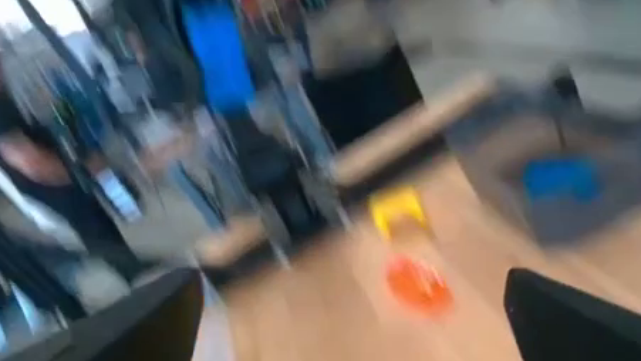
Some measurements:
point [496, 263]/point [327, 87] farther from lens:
point [327, 87]
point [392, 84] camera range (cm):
260.2
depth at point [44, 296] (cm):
62.1
